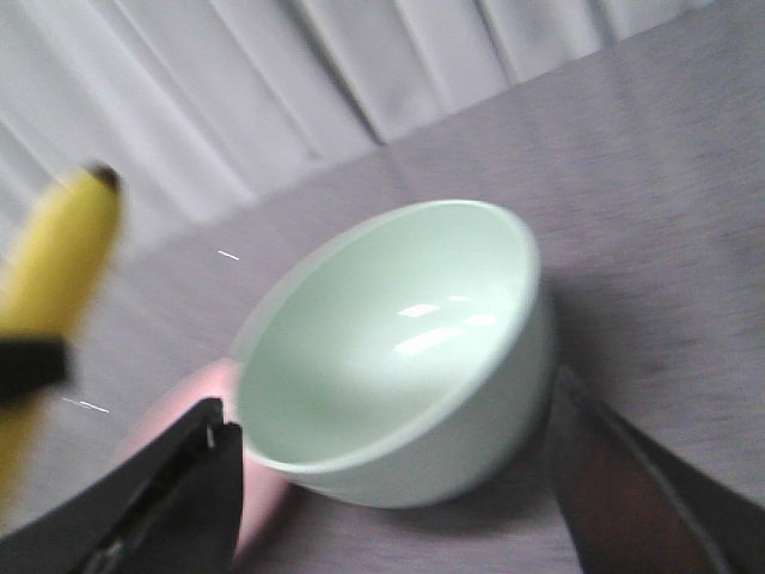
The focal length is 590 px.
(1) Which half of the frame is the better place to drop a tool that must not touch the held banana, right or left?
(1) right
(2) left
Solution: 1
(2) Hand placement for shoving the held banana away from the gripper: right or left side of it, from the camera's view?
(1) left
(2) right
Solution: 2
